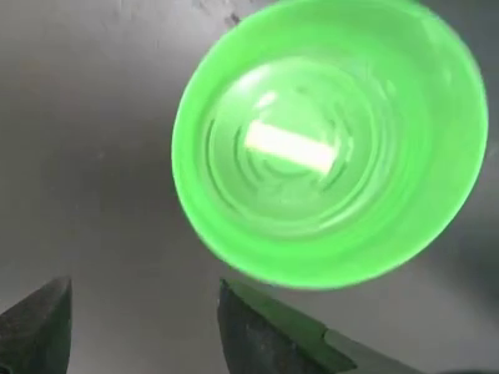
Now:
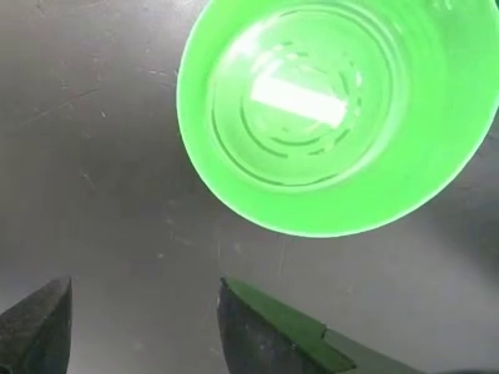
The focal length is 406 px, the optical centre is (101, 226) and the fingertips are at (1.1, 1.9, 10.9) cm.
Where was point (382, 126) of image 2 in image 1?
[369, 176]
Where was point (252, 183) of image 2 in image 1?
[237, 222]
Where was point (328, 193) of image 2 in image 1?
[312, 240]
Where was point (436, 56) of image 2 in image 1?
[423, 122]
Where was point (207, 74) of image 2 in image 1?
[205, 113]
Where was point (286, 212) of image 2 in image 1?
[270, 255]
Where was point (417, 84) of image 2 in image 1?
[404, 141]
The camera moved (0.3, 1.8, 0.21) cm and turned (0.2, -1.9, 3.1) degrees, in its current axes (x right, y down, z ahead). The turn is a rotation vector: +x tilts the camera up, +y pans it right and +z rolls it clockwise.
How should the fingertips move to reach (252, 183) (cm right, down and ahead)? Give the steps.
Same point in image 1: (237, 222)
Lens distortion: small
Corrected for the turn = (237, 222) rotated by (-0.2, 1.9, -3.1) degrees = (252, 216)
Parallax in y = 216 - 183 = 33 px
Pixels from centre = 216 - 226 = -10 px
Depth = (focal length * move down - pixels from centre * move ahead) / parallax = (406 * 1.8 - (-10) * 0.21) / 33 = (730.8 - (-2.1)) / 33 = 732.9 / 33 = 22.2 cm
Right of the camera = (x - centre x) * depth / focal length = (252 - 101) * 22.2 / 406 = 8.3 cm
Down from the camera = (y - centre y) * depth / focal length = (183 - 226) * 22.2 / 406 = -2.4 cm
Offset = (right, down, depth) - fingertips = (8.3, -2.4, 22.2) - (1.1, 1.9, 10.9) = (7.2, -4.3, 11.3) cm
Would the fingertips close on that exact spot? no
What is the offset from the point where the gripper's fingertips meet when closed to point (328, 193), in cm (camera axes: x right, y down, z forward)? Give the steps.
Same point in image 1: (312, 240)
Lens distortion: small
Corrected for the turn = (312, 240) rotated by (-0.2, 1.9, -3.1) degrees = (330, 230)
Parallax in y = 230 - 193 = 37 px
Pixels from centre = 230 - 226 = 4 px
Depth = (focal length * move down - pixels from centre * move ahead) / parallax = (406 * 1.8 - 4 * 0.21) / 37 = (730.8 - 0.84) / 37 = 729.96 / 37 = 19.7 cm
Right of the camera = (x - centre x) * depth / focal length = (328 - 101) * 19.7 / 406 = 11.0 cm
Down from the camera = (y - centre y) * depth / focal length = (193 - 226) * 19.7 / 406 = -1.6 cm
Offset = (right, down, depth) - fingertips = (11.0, -1.6, 19.7) - (1.1, 1.9, 10.9) = (9.9, -3.5, 8.8) cm
Would the fingertips close on that exact spot? no
